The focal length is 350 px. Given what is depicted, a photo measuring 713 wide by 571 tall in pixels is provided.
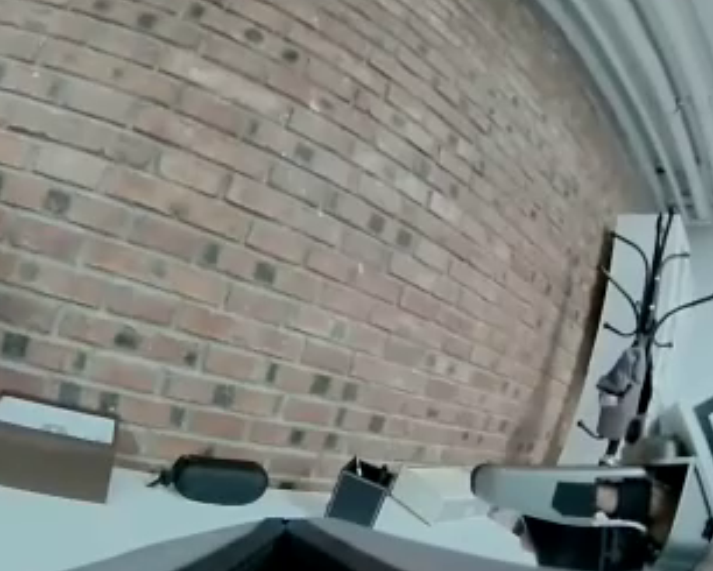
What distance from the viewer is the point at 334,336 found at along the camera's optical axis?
70.3 centimetres

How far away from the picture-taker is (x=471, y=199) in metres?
0.931

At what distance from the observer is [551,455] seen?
1.343 metres

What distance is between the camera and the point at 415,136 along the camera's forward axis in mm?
814

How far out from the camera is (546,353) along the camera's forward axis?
1.213 meters

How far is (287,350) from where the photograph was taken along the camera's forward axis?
0.644 metres

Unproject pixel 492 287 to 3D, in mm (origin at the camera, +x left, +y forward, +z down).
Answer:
(-383, 996, 0)

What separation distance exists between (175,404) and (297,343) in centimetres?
25.2

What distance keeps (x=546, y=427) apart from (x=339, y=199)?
121.2cm

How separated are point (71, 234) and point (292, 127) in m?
0.429

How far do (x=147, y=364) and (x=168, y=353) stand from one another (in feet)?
0.133

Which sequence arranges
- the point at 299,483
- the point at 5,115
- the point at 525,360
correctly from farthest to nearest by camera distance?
the point at 525,360 > the point at 299,483 > the point at 5,115

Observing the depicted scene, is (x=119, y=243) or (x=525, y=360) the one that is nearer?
(x=119, y=243)

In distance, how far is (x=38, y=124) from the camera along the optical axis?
0.396m

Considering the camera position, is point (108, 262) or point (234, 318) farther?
point (234, 318)

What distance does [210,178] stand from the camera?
55.8cm

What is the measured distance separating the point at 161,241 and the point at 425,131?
0.636 metres

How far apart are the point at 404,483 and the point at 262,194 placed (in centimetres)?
71.1

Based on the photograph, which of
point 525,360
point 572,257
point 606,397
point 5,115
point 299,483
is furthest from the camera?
point 572,257

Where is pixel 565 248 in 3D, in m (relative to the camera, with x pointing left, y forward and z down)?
(-0.755, 1.248, -0.150)

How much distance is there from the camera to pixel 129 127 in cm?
47.8

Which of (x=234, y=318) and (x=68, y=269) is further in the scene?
(x=234, y=318)

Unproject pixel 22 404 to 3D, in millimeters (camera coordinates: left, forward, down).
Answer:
(480, 347, 157)
